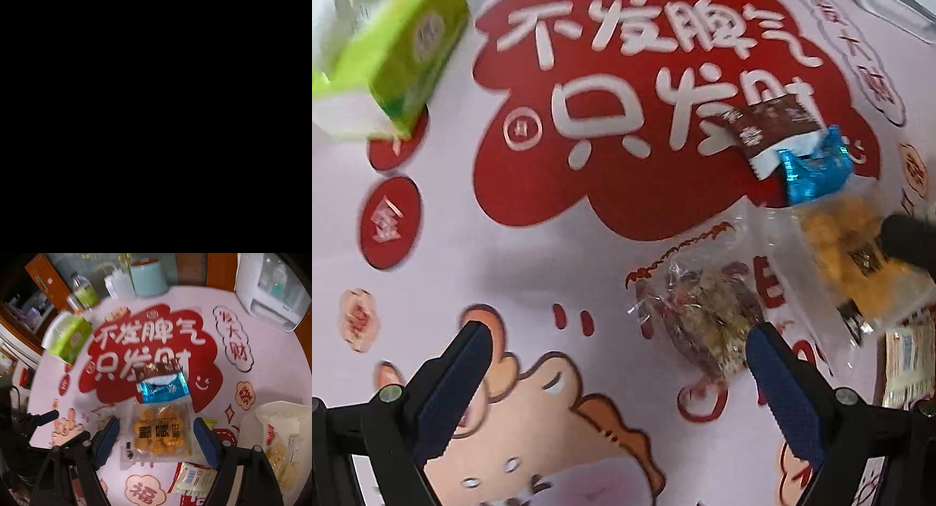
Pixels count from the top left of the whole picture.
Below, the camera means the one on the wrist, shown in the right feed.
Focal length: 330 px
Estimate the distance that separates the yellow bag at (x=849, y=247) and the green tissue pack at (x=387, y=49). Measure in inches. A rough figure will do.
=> 11 inches
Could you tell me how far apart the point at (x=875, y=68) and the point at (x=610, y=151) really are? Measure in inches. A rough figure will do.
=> 13 inches
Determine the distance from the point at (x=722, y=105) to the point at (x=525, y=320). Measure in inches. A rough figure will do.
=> 7 inches
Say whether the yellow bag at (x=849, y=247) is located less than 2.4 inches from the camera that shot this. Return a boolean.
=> false
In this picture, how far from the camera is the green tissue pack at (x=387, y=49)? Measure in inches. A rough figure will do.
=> 5 inches
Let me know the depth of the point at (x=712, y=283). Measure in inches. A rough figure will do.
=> 6 inches
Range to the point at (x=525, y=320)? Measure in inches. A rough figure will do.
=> 7 inches
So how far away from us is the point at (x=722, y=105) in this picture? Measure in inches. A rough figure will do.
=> 8 inches
